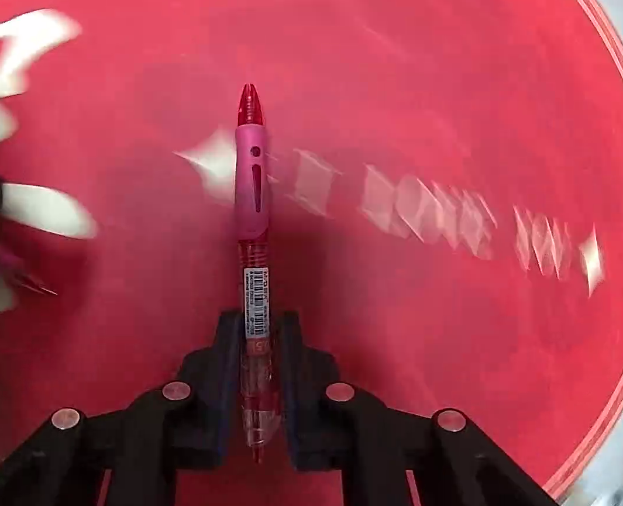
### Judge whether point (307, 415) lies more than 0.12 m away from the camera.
No.

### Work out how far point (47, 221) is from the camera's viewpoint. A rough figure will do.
0.11 m.

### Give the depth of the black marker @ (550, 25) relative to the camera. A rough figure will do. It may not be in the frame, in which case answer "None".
None

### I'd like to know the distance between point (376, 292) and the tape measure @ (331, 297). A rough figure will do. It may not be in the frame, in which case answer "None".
None

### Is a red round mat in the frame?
Yes.

